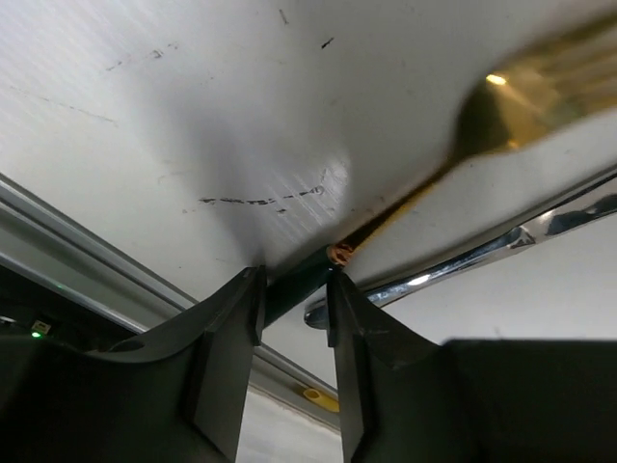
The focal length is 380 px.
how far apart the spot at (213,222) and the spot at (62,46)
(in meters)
0.064 meters
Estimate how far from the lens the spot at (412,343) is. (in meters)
0.076 meters
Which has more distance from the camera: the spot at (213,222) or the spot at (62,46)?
The spot at (213,222)
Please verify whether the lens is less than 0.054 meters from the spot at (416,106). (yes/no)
No
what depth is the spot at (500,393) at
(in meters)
0.032 meters
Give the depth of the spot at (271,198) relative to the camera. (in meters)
0.119 meters
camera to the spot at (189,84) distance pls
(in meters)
0.092 meters
